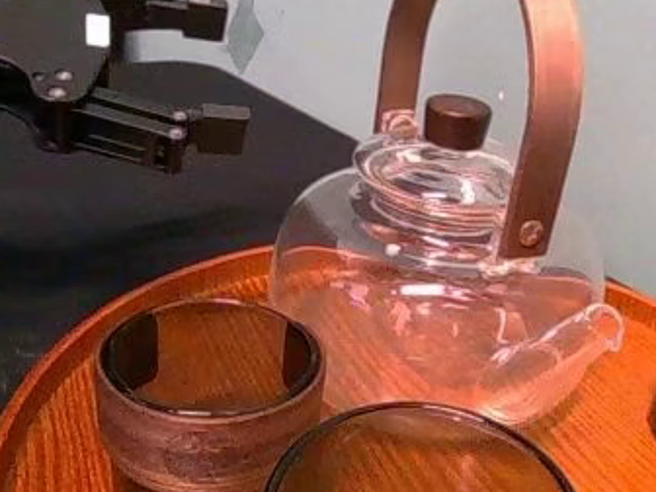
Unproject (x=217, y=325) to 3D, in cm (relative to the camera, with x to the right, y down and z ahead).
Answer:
(-4.0, 2.9, 28.2)

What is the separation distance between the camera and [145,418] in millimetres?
221

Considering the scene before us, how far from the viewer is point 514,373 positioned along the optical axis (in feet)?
0.91

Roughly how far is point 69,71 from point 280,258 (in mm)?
106

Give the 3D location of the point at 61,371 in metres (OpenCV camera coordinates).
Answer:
(-0.109, 0.052, 0.320)

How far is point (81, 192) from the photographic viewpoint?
1.682 ft

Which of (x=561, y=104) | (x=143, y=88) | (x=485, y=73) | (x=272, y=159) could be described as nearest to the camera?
(x=561, y=104)

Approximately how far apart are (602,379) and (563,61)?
171 mm

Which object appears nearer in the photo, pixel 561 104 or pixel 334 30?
pixel 561 104

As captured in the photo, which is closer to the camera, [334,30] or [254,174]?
[254,174]

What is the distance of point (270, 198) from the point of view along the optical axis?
526 millimetres

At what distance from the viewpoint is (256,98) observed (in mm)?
739

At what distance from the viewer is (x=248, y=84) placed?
2.568 feet

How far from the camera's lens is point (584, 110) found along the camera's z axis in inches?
18.50

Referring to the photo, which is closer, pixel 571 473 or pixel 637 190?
pixel 571 473

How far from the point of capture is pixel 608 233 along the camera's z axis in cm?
46.9

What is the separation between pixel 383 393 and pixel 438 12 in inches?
14.11

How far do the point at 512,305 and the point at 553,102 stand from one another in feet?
0.25

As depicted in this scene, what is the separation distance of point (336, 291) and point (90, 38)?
138 mm

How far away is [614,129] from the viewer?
0.45 metres

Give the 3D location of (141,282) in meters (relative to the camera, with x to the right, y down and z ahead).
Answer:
(-0.098, 0.020, 0.413)

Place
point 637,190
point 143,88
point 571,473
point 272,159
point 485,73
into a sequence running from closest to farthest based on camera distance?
point 571,473
point 637,190
point 485,73
point 272,159
point 143,88

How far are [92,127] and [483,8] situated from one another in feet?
1.05
